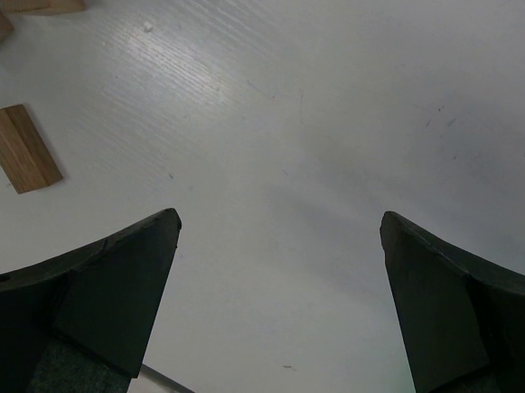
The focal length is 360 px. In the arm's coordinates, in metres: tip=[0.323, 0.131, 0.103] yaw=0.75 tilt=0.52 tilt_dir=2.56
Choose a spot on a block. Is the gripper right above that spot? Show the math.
Block: pixel (23, 157)
Going straight down, the gripper lands at: (303, 153)
Gap right in the picture ≈ -0.197 m
Gap up in the picture ≈ -0.006 m
Picture right, in the arm's axes = (cos(yaw), sin(yaw)) = (cos(0.75), sin(0.75)) = (0.732, 0.682)
Picture up, in the arm's axes = (-sin(yaw), cos(yaw)) = (-0.682, 0.732)
Move = gap right × picture right + gap up × picture up = -0.197 × (0.732, 0.682) + (-0.006) × (-0.682, 0.732) = (-0.140, -0.139) m
Goal = tip + move = (0.323, 0.131) + (-0.140, -0.139) = (0.183, -0.008) m
Length of the move = √((-0.140)² + (-0.139)²) = 0.197 m
Lined up (within 0.02 m)? 0.197 ≥ 0.02, so no
